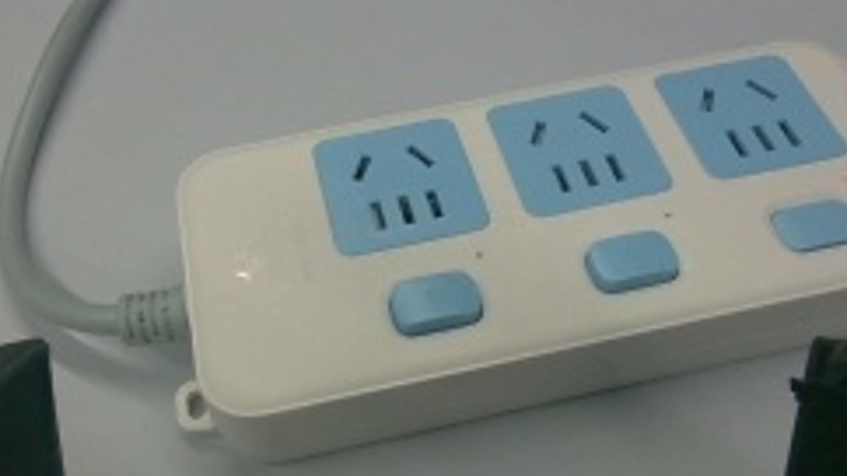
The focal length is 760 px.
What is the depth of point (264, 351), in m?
0.15
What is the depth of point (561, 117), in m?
0.18
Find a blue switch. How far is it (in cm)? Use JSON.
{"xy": [435, 299], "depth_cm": 15.3}
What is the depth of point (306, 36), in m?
0.25
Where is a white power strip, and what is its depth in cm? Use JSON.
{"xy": [477, 257], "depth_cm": 16.0}
